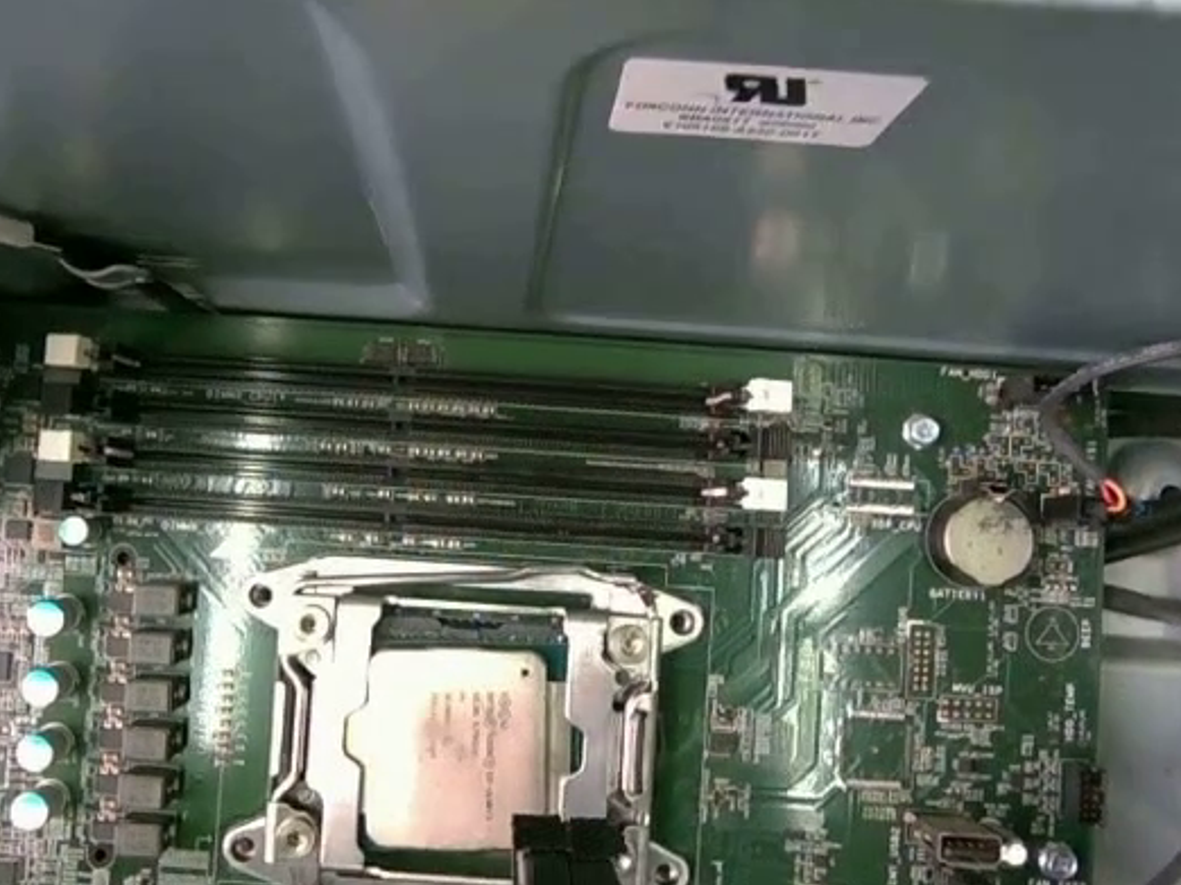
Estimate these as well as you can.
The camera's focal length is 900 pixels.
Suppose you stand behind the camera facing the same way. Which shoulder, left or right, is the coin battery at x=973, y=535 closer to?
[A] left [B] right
[B] right
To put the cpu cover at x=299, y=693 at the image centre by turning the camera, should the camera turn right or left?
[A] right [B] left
[B] left
